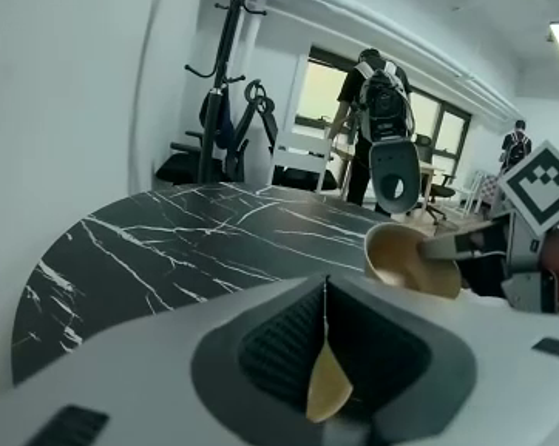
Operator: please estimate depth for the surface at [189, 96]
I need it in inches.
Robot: about 74.0 inches
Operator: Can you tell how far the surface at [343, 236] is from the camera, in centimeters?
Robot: about 52.3 centimeters
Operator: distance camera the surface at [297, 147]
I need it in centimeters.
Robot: about 143.5 centimeters
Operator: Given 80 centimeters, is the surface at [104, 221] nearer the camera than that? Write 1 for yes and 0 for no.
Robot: 1
